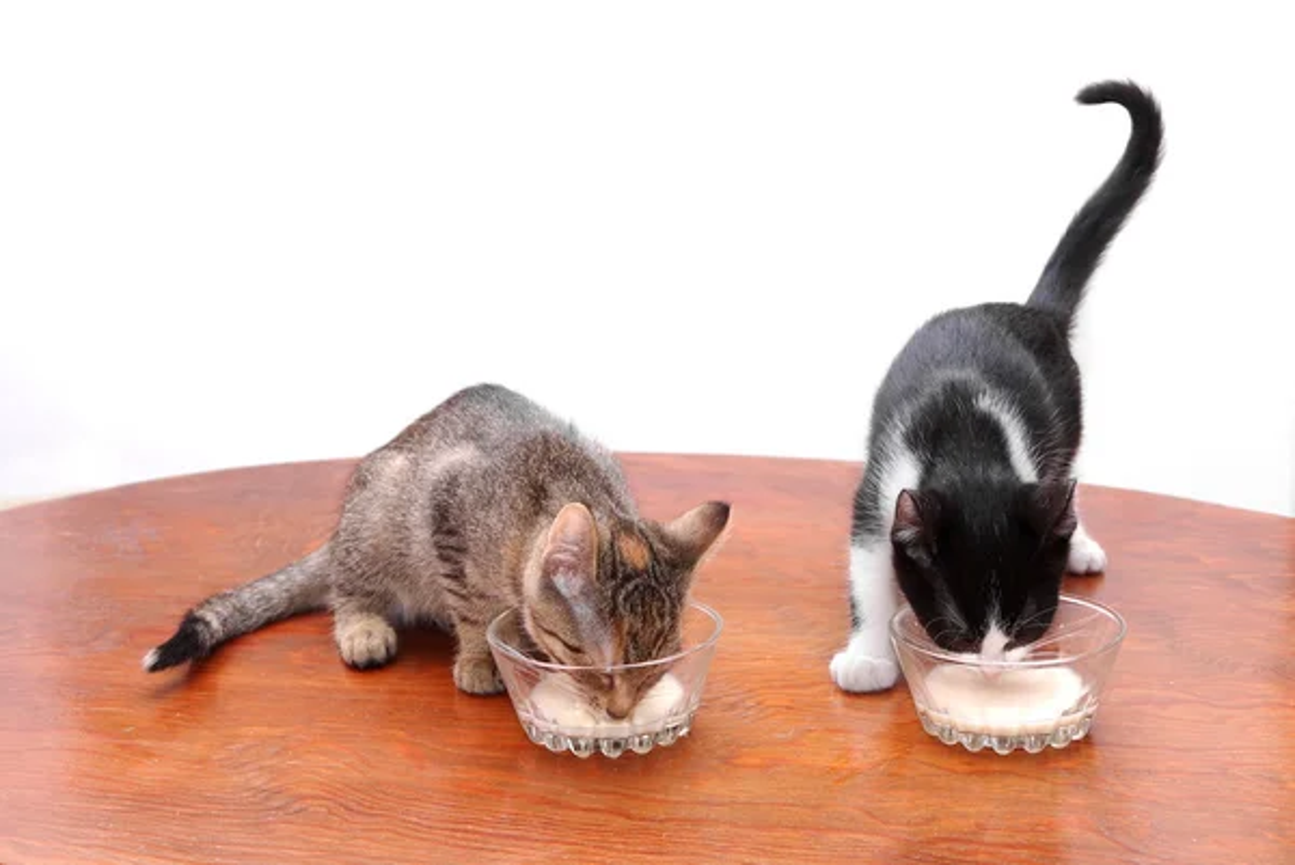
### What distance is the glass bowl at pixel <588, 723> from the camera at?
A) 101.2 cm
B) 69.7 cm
A)

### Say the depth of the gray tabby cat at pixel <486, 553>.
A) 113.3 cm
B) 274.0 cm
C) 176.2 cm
A)

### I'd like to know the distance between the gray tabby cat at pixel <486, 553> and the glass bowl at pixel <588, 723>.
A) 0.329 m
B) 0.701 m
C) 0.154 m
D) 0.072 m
C)

